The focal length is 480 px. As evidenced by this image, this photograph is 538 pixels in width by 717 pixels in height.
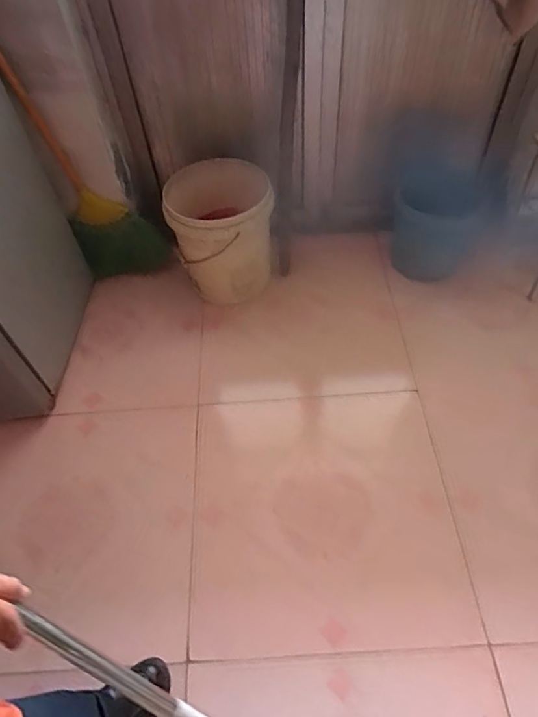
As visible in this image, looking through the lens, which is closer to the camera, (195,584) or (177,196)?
(195,584)

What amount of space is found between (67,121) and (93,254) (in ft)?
1.289

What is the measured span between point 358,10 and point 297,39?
155 millimetres

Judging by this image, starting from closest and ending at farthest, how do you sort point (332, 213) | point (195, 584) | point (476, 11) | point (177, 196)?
1. point (195, 584)
2. point (476, 11)
3. point (177, 196)
4. point (332, 213)

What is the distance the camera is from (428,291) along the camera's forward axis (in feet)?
4.689

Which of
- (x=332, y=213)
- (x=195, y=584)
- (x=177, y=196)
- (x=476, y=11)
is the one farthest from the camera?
(x=332, y=213)

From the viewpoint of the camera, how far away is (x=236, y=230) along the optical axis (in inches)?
48.87

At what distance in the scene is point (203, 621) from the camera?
1005 millimetres

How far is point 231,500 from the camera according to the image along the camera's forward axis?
45.87 inches

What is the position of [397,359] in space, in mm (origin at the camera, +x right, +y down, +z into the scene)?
(360, 3, 1331)

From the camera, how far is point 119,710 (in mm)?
856

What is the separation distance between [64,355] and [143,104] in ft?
2.425

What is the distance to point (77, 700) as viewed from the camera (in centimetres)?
76.8

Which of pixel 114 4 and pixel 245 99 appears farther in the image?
pixel 245 99

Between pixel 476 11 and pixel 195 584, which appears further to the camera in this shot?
pixel 476 11

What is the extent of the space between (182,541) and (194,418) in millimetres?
308

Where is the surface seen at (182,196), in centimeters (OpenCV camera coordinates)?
(-26.1, -49.1, 144.3)

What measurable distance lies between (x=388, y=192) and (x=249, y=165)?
46.3cm

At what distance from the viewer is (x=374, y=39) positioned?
3.998 feet

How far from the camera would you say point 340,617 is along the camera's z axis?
0.981 meters

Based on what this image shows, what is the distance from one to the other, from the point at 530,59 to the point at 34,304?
1.469 meters

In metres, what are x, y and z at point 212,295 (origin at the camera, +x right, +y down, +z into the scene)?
(-0.174, -0.196, 1.472)

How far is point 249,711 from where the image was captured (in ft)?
2.905
